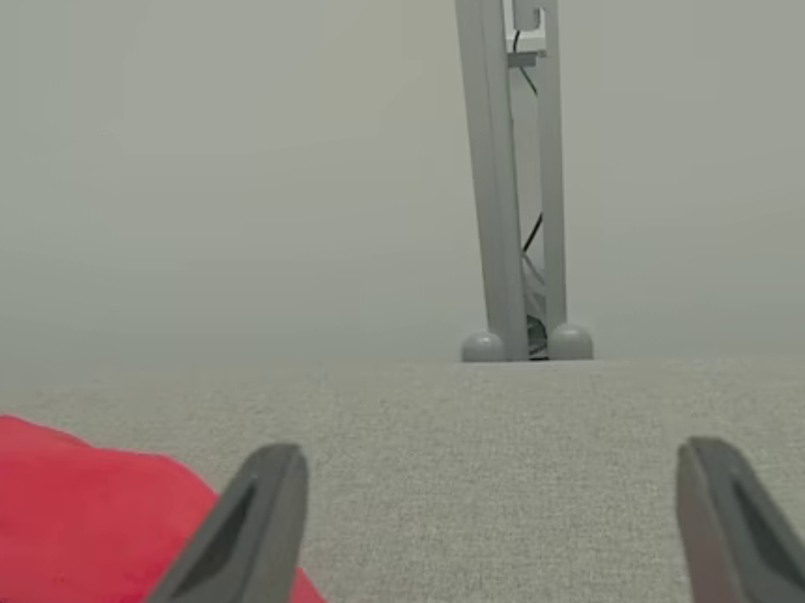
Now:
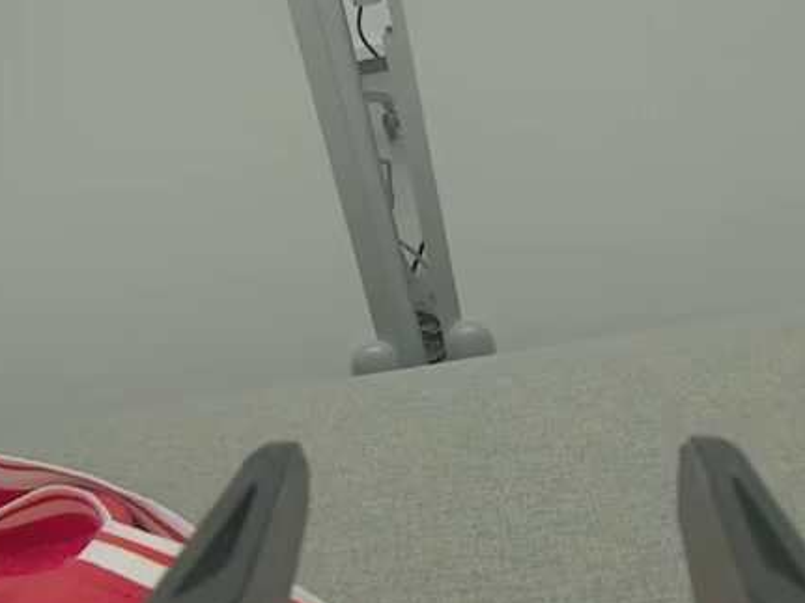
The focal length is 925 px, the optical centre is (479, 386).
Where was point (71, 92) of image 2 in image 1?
[251, 76]
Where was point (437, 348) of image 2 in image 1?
[541, 346]
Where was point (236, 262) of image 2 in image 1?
[371, 244]
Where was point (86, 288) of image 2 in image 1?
[234, 251]
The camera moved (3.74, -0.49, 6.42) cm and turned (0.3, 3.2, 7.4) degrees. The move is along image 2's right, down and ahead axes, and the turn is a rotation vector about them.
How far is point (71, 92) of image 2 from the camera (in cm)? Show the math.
Match in image 1: (251, 76)
Lens distortion: small
Corrected for the turn = (251, 76) rotated by (-0.3, -3.2, -7.4) degrees = (157, 112)
Shift in x = 157 - 71 = 86 px
Pixels from centre = 157 - 479 = -322 px
Depth = (focal length * move right - pixels from centre * move ahead) / shift = (925 * 3.74 - (-322) * 6.42) / 86 = (3459.5 - (-2067.24)) / 86 = 5526.74 / 86 = 64.3 cm
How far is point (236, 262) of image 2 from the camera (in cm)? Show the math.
Match in image 1: (371, 244)
Lens distortion: small
Corrected for the turn = (371, 244) rotated by (-0.3, -3.2, -7.4) degrees = (301, 266)
Shift in x = 301 - 236 = 65 px
Pixels from centre = 301 - 479 = -178 px
Depth = (focal length * move right - pixels from centre * move ahead) / shift = (925 * 3.74 - (-178) * 6.42) / 65 = (3459.5 - (-1142.76)) / 65 = 4602.26 / 65 = 70.8 cm
